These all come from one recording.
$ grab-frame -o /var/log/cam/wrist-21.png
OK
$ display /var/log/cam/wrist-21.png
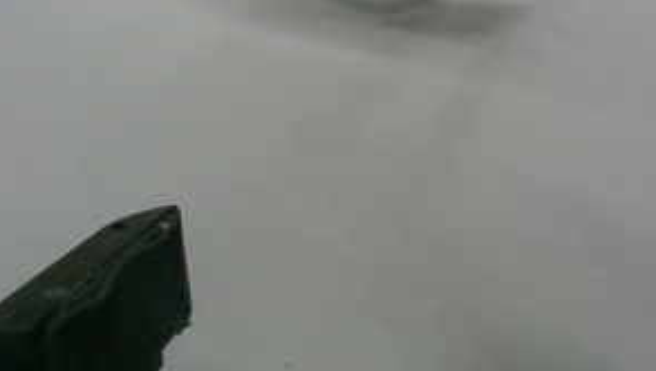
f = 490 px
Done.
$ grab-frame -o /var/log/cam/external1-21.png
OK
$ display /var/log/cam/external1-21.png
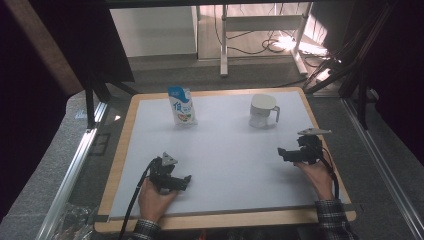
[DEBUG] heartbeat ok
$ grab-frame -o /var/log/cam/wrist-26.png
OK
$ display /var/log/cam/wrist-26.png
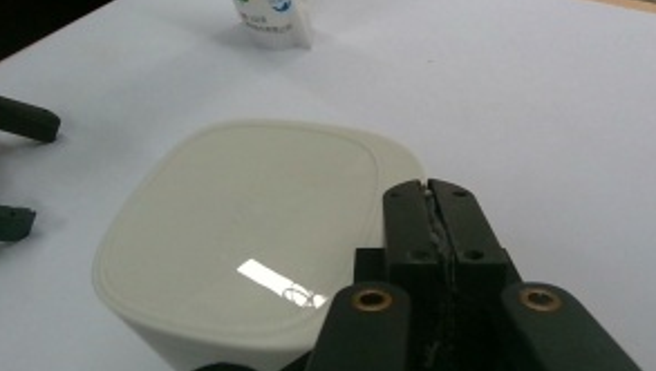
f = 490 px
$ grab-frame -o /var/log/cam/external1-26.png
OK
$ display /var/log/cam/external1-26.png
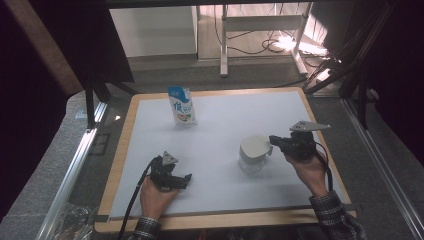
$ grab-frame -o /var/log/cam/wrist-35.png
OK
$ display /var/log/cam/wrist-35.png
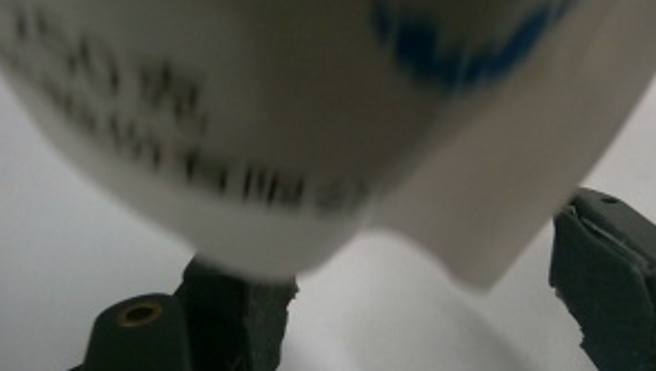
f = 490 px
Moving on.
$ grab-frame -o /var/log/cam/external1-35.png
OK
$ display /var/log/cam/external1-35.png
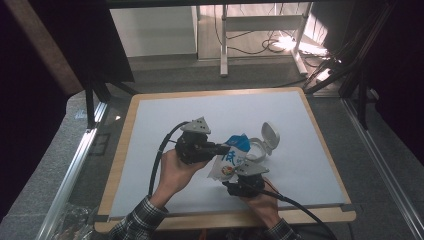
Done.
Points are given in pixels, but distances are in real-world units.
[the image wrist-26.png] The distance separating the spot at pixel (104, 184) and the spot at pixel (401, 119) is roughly 20.1 centimeters.
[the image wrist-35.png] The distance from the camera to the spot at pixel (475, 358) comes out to 11.9 centimeters.
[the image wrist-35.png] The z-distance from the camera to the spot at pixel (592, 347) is 7.8 centimeters.
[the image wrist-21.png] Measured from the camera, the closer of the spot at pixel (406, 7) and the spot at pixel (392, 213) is the spot at pixel (392, 213).
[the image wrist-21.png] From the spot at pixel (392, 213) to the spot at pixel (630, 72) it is 10.8 centimeters.
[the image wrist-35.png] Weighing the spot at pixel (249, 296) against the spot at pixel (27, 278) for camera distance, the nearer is the spot at pixel (249, 296).
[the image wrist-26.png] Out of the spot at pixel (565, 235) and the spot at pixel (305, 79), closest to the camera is the spot at pixel (565, 235).
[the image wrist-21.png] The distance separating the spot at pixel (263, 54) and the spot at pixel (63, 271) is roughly 15.2 centimeters.
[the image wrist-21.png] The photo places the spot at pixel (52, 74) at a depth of 22.0 centimeters.
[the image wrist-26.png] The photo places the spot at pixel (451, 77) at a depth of 34.2 centimeters.
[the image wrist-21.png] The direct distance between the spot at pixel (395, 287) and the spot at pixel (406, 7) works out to 12.7 centimeters.
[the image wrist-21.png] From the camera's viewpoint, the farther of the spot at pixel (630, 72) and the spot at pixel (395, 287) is the spot at pixel (630, 72).
